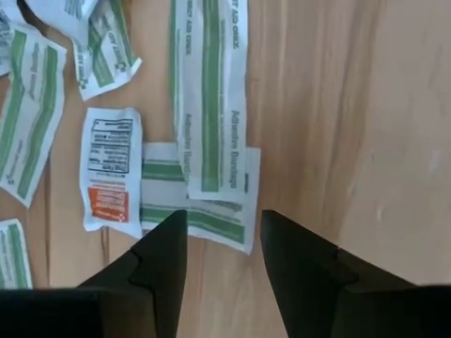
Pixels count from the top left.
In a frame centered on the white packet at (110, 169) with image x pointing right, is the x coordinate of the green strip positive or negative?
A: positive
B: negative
A

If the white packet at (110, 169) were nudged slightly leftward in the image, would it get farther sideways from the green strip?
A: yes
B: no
A

